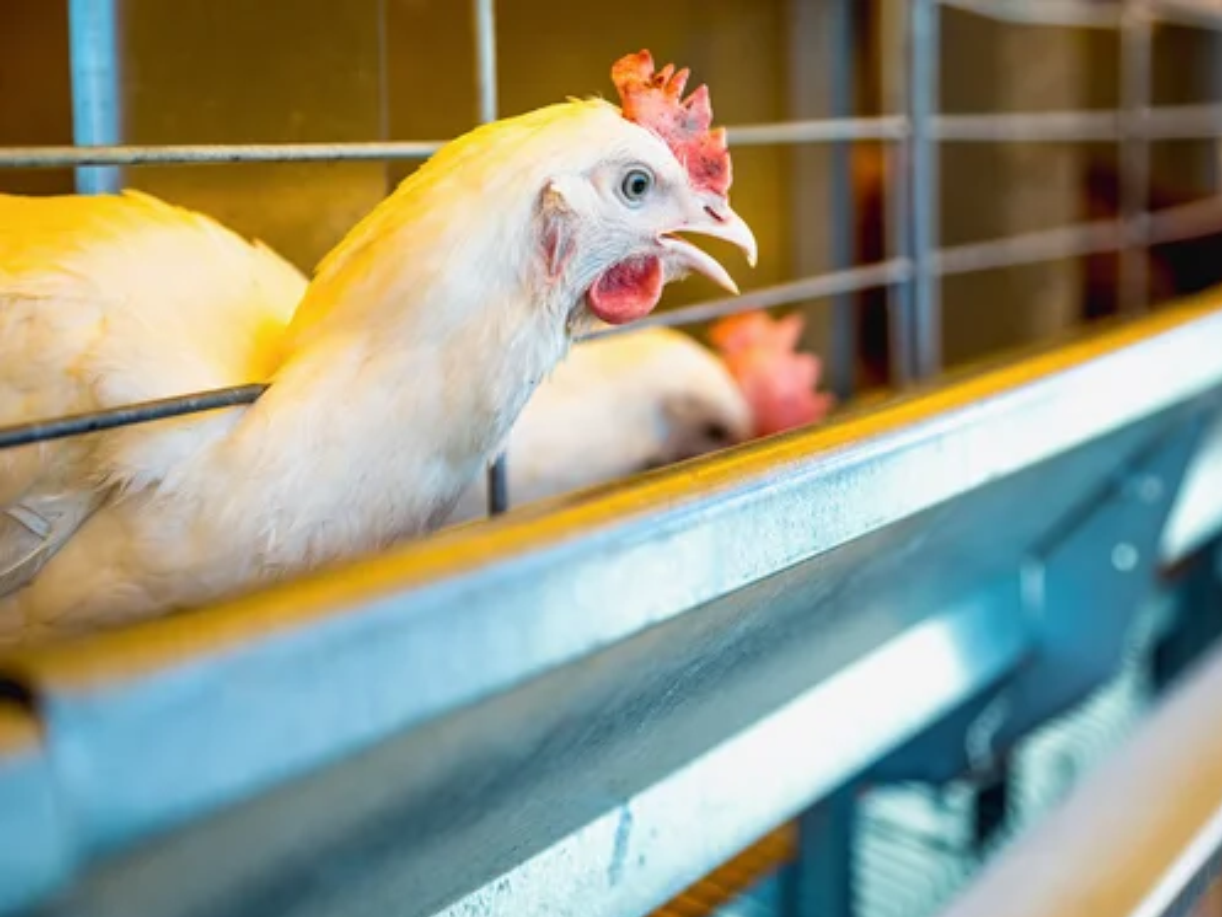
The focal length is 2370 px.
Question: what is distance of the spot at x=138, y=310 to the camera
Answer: The z-distance from the camera to the spot at x=138, y=310 is 57.8 centimetres.

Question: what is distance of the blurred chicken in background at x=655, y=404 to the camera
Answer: The z-distance from the camera to the blurred chicken in background at x=655, y=404 is 81.1 centimetres.

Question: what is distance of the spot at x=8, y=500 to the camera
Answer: The z-distance from the camera to the spot at x=8, y=500 is 55.8 centimetres.

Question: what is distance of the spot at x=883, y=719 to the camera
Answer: The z-distance from the camera to the spot at x=883, y=719 is 70.7 centimetres.

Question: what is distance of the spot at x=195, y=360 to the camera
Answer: The z-distance from the camera to the spot at x=195, y=360 is 57.8 centimetres.

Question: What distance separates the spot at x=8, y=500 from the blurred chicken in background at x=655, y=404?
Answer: The actual distance between the spot at x=8, y=500 and the blurred chicken in background at x=655, y=404 is close to 29.2 centimetres.

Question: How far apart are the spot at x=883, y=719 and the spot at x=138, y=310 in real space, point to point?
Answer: Measured point to point, the spot at x=883, y=719 and the spot at x=138, y=310 are 25.5 centimetres apart.

